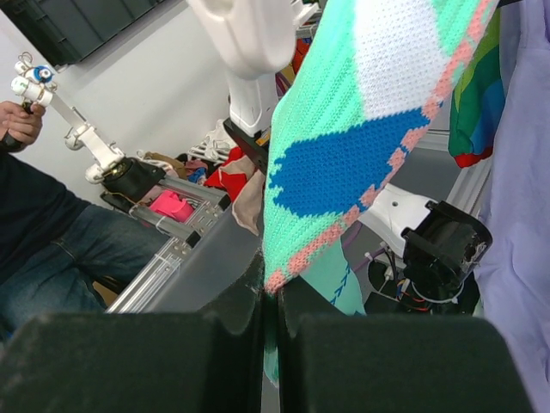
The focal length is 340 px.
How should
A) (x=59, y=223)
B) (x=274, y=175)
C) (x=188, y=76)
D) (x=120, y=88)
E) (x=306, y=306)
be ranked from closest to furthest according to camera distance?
(x=306, y=306) < (x=274, y=175) < (x=59, y=223) < (x=120, y=88) < (x=188, y=76)

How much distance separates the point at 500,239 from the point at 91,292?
91.2 centimetres

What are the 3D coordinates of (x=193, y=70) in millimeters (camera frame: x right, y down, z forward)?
(-542, -932, 2233)

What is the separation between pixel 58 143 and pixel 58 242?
1104 mm

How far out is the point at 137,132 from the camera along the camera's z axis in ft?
6.78

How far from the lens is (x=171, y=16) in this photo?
2045mm

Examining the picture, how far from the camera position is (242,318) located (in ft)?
0.24

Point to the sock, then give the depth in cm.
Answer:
(348, 120), 9.6 cm

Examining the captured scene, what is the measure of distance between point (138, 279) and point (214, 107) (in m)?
1.93

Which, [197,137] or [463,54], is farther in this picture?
[197,137]

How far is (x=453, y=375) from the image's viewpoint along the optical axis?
0.03 metres

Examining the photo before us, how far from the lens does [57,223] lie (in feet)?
2.96

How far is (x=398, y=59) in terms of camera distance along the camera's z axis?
0.09 m

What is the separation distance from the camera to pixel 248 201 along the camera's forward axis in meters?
0.66

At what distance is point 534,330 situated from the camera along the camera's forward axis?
1.228 feet

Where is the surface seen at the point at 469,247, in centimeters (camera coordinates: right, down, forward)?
(20.4, 3.9, 35.2)

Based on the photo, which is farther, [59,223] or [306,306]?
[59,223]

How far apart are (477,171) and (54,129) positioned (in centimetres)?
191.3
